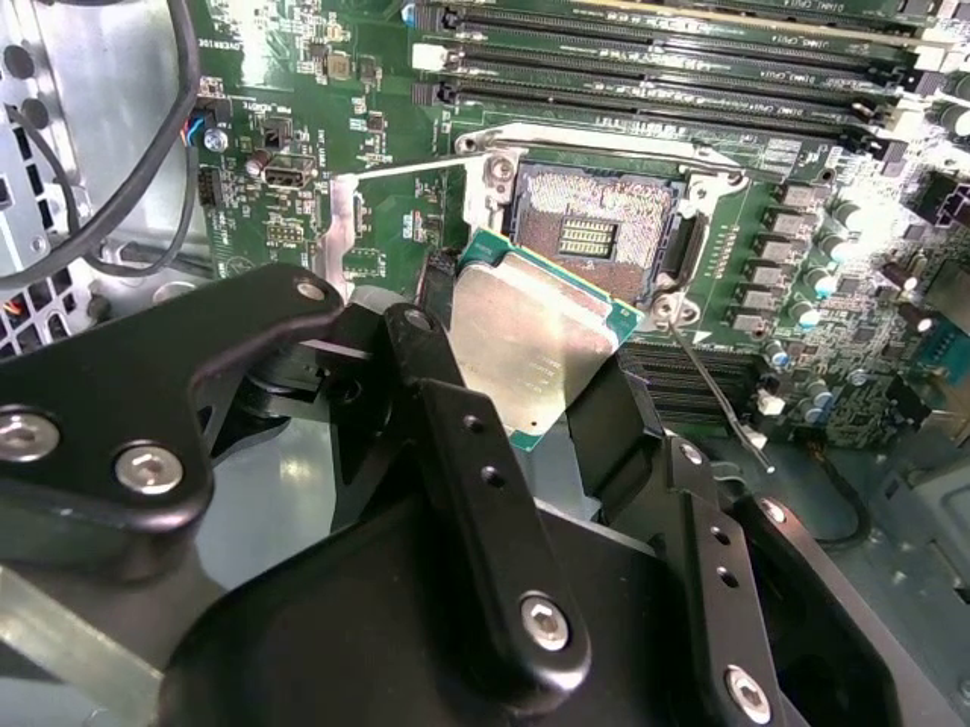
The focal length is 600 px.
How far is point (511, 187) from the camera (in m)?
0.211
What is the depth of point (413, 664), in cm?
6.2
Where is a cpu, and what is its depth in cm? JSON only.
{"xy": [523, 326], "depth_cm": 14.4}
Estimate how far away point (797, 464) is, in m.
0.271
